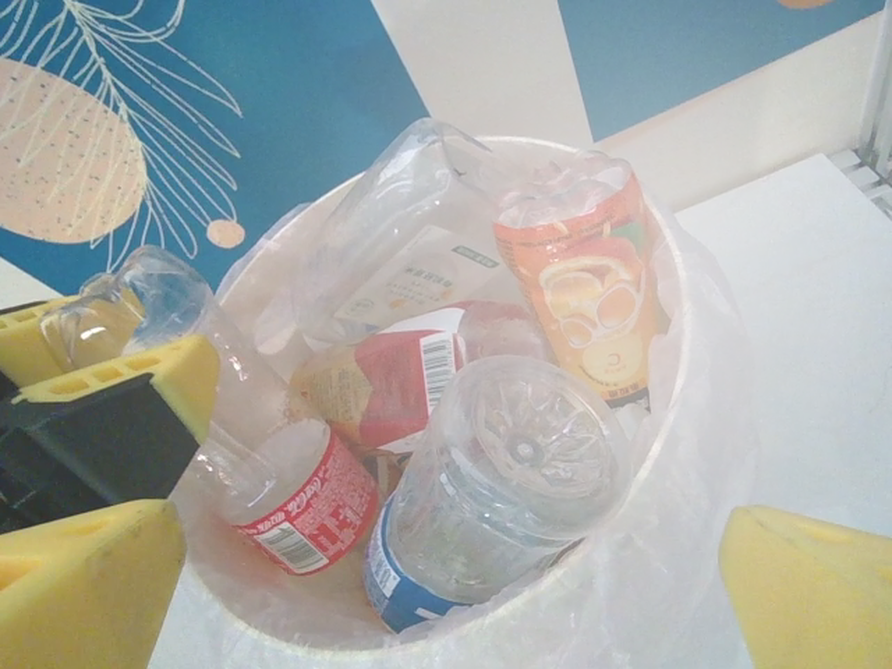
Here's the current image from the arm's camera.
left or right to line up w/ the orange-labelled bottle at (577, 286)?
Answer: right
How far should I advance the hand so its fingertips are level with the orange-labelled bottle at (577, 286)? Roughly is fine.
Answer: approximately 14 cm
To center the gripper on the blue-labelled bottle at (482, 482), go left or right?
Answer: right
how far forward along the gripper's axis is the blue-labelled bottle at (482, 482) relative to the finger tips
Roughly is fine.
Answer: approximately 7 cm
